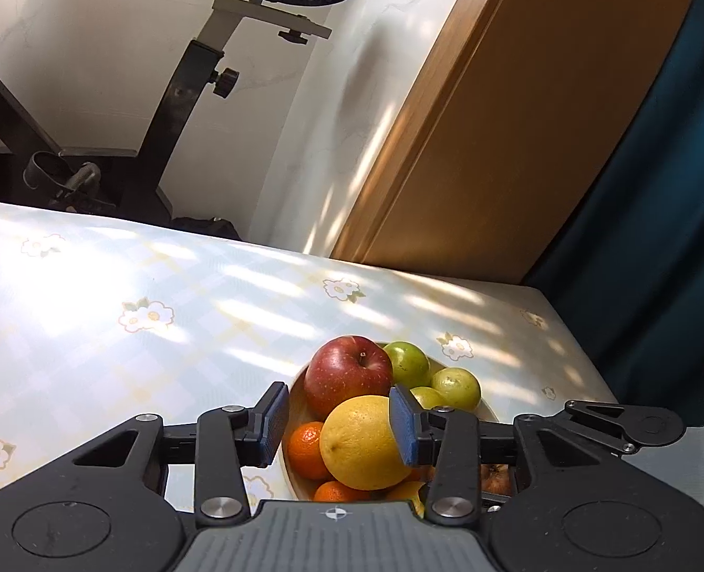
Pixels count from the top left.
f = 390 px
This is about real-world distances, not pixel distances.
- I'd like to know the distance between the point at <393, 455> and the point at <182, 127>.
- Somewhere around 0.637 m.
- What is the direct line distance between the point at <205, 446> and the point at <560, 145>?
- Somewhere around 0.538 m.
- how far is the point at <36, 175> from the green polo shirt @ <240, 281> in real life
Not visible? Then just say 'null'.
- null
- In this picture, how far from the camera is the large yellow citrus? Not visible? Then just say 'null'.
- Roughly 0.203 m from the viewpoint.
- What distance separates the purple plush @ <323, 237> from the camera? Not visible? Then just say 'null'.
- null
